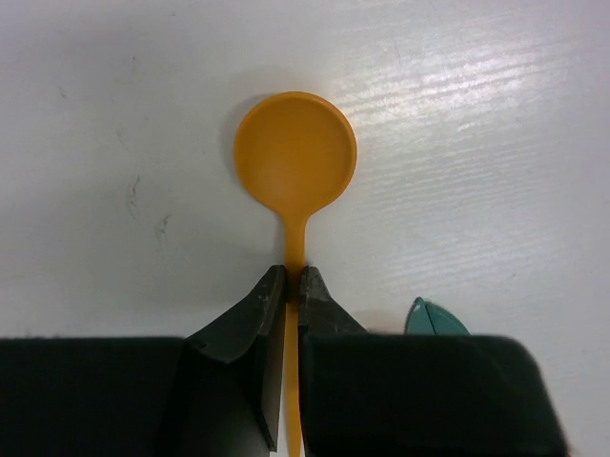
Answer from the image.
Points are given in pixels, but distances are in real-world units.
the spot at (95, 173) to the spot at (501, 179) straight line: 0.151 m
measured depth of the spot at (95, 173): 0.133 m
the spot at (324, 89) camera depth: 0.127 m
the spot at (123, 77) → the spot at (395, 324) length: 0.140 m
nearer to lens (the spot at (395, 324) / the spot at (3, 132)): The spot at (3, 132)
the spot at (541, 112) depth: 0.133 m
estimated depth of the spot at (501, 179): 0.141 m
